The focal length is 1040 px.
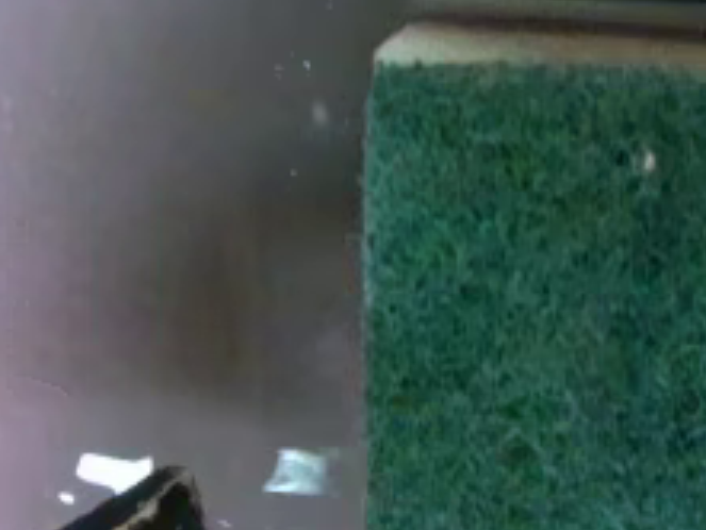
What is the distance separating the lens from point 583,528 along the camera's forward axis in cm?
8.0

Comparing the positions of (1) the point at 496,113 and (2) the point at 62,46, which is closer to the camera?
(1) the point at 496,113

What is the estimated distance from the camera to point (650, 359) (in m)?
0.074

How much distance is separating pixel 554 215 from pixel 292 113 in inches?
1.64

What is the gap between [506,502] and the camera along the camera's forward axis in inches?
3.18

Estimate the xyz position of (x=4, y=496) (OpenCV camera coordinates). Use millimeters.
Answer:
(-37, 25, 128)

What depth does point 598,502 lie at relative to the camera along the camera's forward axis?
0.259 ft

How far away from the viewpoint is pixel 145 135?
0.111 metres

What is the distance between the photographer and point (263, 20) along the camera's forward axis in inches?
4.10

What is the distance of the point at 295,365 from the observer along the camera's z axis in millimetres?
116

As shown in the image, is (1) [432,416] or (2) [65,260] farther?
(2) [65,260]

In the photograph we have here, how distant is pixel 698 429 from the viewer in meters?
0.075

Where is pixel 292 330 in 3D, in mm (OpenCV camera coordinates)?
(-6, 7, 115)

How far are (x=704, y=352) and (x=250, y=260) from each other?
54 millimetres

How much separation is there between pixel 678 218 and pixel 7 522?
0.292 ft

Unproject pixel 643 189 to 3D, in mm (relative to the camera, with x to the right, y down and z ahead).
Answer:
(20, -5, 70)

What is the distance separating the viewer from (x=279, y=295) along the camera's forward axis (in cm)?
11.4

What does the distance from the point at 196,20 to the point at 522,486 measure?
0.056 meters

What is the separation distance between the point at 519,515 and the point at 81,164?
59mm
